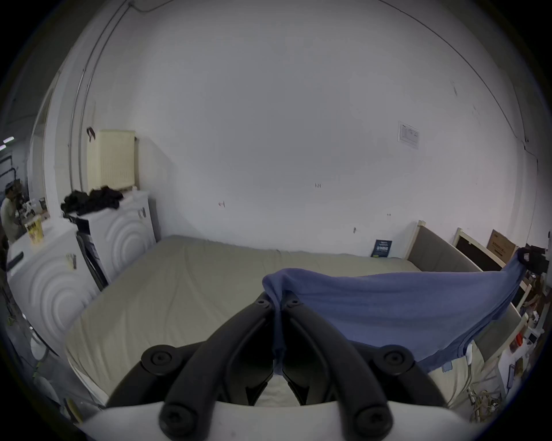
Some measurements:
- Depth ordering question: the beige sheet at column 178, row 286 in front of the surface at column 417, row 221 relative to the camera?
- Yep.
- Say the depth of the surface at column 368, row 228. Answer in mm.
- 1125 mm.
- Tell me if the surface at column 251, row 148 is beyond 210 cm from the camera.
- Nope.
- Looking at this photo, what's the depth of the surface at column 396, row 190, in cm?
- 100 cm.
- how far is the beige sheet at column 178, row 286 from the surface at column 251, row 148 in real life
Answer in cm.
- 91 cm.
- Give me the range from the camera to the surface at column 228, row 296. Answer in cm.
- 68 cm.
